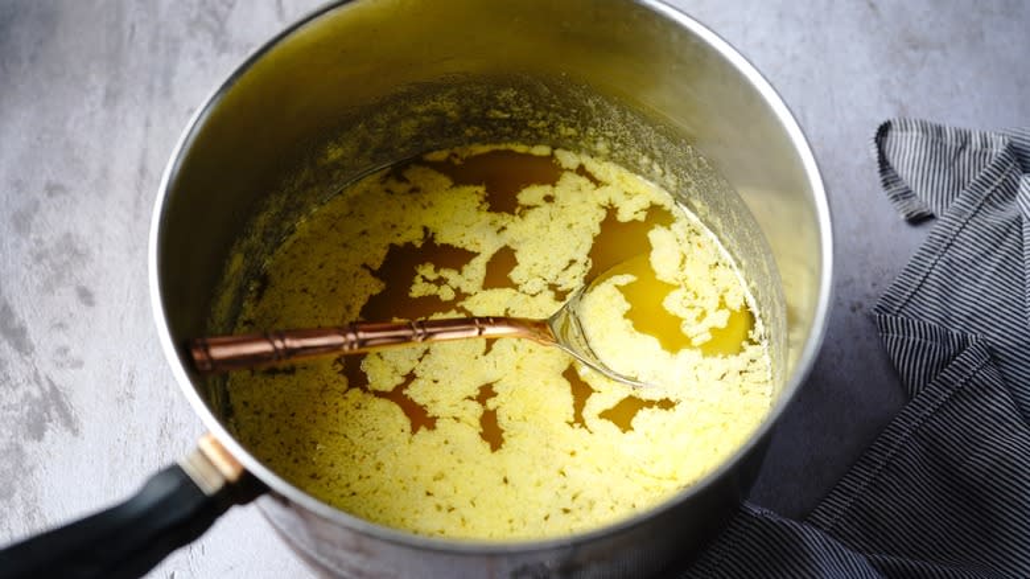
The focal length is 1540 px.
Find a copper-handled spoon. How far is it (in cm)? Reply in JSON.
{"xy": [399, 337], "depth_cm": 44.1}
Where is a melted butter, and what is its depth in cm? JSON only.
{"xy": [489, 390], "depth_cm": 48.0}
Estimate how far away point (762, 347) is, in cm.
49.8
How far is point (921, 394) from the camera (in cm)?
48.9
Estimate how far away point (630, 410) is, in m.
0.477
